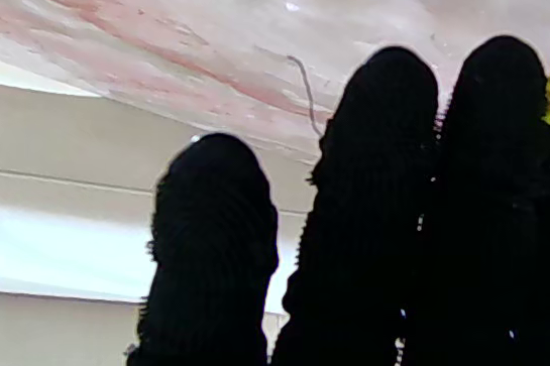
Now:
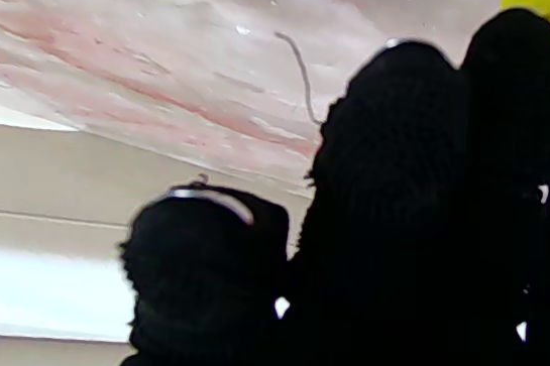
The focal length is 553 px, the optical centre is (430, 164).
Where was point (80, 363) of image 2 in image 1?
[105, 323]
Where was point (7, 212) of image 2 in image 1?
[34, 175]
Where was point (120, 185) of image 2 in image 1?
[139, 150]
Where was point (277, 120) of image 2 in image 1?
[307, 93]
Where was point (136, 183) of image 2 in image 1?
[158, 150]
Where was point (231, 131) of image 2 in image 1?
[259, 102]
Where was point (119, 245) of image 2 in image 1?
[142, 210]
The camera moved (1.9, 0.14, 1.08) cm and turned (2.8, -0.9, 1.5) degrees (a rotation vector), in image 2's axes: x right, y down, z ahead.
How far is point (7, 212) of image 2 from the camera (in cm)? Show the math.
Match in image 1: (34, 175)
Lens distortion: small
Corrected for the turn = (34, 175) rotated by (-2.8, 0.9, -1.5) degrees = (47, 212)
Disparity in x = 47 - 7 = 40 px
Pixels from centre = 47 - 430 = -383 px
Depth = (focal length · move right - pixels from centre · move ahead) / disparity = (553 · 1.9 - (-383) · 1.08) / 40 = (1050.7 - (-413.64)) / 40 = 1464.34 / 40 = 36.6 cm
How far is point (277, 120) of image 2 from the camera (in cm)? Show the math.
Match in image 1: (307, 93)
Lens distortion: small
Corrected for the turn = (307, 93) rotated by (-2.8, 0.9, -1.5) degrees = (315, 124)
Disparity in x = 315 - 277 = 38 px
Pixels from centre = 315 - 430 = -115 px
Depth = (focal length · move right - pixels from centre · move ahead) / disparity = (553 · 1.9 - (-115) · 1.08) / 38 = (1050.7 - (-124.2)) / 38 = 1174.9 / 38 = 30.9 cm
